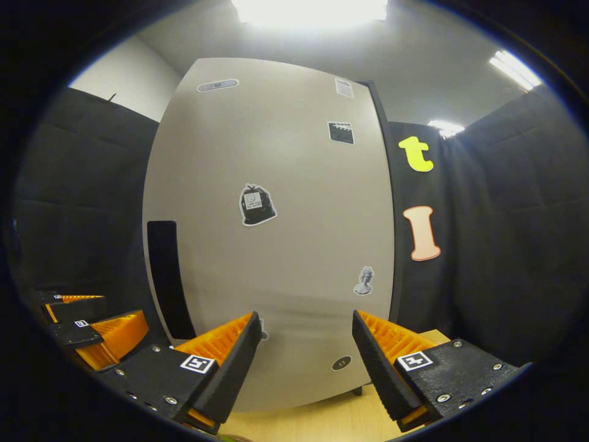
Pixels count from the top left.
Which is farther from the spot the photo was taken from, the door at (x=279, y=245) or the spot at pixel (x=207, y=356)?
the door at (x=279, y=245)
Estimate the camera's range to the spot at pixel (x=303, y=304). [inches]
approx. 8.7 in
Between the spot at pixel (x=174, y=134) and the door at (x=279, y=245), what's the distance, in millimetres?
approx. 201 mm
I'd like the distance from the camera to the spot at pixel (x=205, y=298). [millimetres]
approx. 183 mm
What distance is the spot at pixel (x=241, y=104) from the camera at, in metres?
approx. 0.213 m
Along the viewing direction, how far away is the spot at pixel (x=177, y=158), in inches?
approx. 7.2 in
